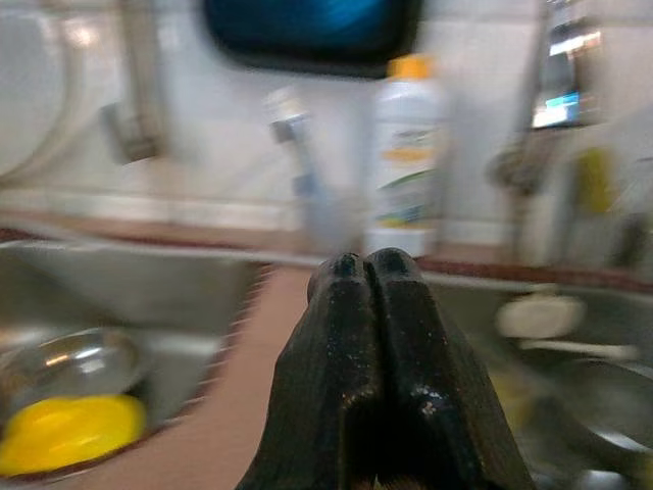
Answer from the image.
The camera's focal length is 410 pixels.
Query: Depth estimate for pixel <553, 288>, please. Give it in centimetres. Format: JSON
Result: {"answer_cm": 47}
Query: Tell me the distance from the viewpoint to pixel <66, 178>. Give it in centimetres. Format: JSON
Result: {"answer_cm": 60}
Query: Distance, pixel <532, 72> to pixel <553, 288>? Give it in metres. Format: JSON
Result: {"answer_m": 0.26}
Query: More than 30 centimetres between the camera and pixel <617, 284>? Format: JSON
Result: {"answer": true}
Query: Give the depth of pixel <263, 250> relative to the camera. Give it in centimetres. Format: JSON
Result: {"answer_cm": 51}
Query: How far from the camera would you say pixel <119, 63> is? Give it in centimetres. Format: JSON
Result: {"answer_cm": 54}
